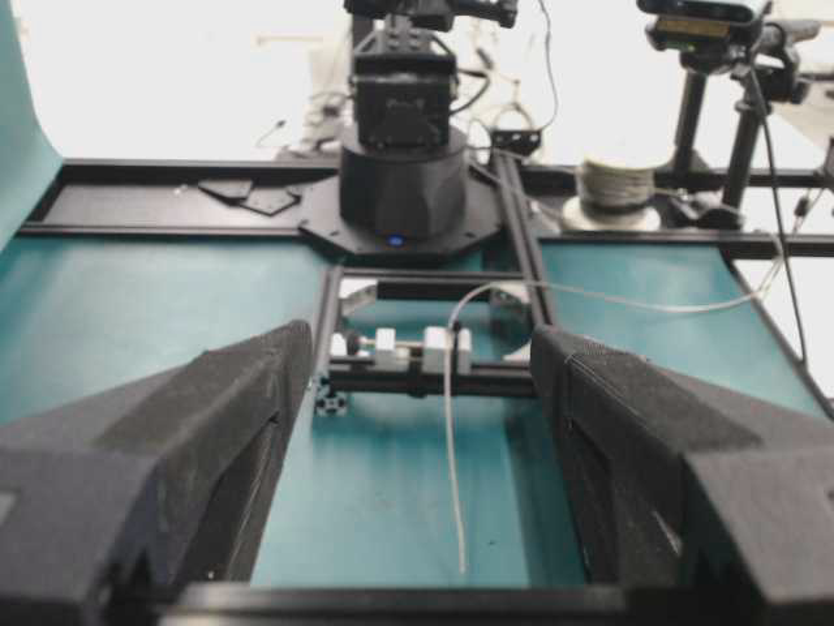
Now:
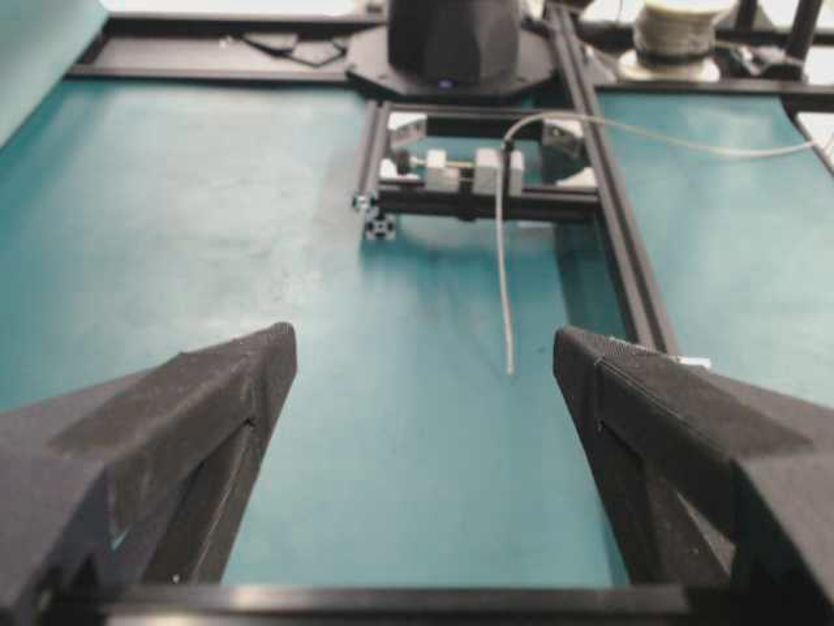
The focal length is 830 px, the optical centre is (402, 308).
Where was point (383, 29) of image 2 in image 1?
[336, 180]
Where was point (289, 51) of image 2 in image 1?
[244, 199]
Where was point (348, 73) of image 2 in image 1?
[301, 229]
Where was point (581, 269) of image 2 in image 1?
[530, 445]
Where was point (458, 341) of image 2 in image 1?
[408, 533]
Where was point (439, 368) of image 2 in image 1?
[390, 566]
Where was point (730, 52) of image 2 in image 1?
[669, 198]
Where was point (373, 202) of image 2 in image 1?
[324, 382]
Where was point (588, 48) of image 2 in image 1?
[533, 203]
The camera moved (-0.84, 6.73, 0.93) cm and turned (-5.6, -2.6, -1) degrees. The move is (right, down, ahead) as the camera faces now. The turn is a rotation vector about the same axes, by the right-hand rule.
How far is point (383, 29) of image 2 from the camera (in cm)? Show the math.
Same point in image 1: (336, 180)
Lens distortion: small
Corrected for the turn = (336, 180) rotated by (5.6, 2.6, 1) degrees = (376, 95)
Parallax in y = 95 - 29 = 66 px
Pixels from centre = 95 - 308 = -213 px
Depth = (focal length × move down - pixels from centre × move ahead) / parallax = (830 × 6.73 - (-213) × 0.93) / 66 = (5585.9 - (-198.09)) / 66 = 5783.99 / 66 = 87.6 cm
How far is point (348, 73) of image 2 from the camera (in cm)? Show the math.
Same point in image 1: (301, 229)
Lens distortion: small
Corrected for the turn = (301, 229) rotated by (5.6, 2.6, 1) degrees = (340, 145)
Parallax in y = 145 - 73 = 72 px
Pixels from centre = 145 - 308 = -163 px
Depth = (focal length × move down - pixels from centre × move ahead) / parallax = (830 × 6.73 - (-163) × 0.93) / 72 = (5585.9 - (-151.59)) / 72 = 5737.49 / 72 = 79.7 cm
